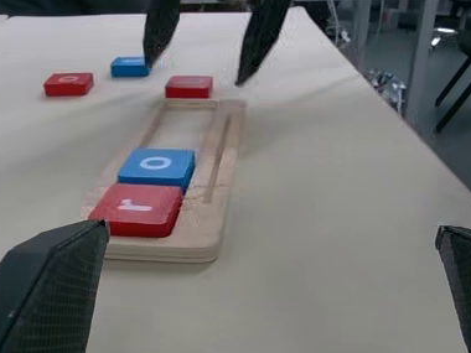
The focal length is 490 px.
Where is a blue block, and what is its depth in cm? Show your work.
Location: (130, 67)
Endpoints: (110, 66), (146, 66)
Size in pixels = 146 - 110 = 36 px
Physical size: about 2.9 cm
Distance from the camera = focal length * physical size / size in pixels = 490 * 2.9 / 36 = 39.5 cm
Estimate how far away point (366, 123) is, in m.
0.31
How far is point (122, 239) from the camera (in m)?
0.19
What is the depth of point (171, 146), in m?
0.26
